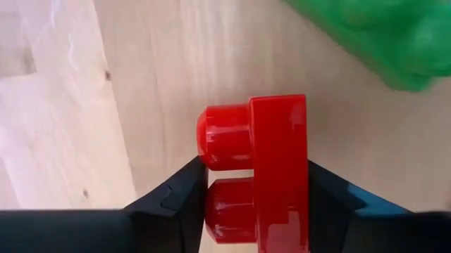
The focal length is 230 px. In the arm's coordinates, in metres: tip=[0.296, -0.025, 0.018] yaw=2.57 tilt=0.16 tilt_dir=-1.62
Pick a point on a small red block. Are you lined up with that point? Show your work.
Small red block: pixel (271, 172)
Going straight down, the gripper lands at: (248, 168)
Gap right in the image ≈ 0.008 m
Gap up in the image ≈ 0.009 m
Image right, in the arm's axes = (cos(yaw), sin(yaw)) = (cos(2.57), sin(2.57)) = (-0.841, 0.541)
Image up, in the arm's axes = (-sin(yaw), cos(yaw)) = (-0.541, -0.841)
Move = gap right × image right + gap up × image up = 0.008 × (-0.841, 0.541) + 0.009 × (-0.541, -0.841) = (-0.012, -0.003) m
New position = tip + move = (0.296, -0.025) + (-0.012, -0.003) = (0.284, -0.028) m
Distance to move = √((-0.012)² + (-0.003)²) = 0.012 m
Lined up (within 0.02 m)? 0.012 < 0.02, so yes
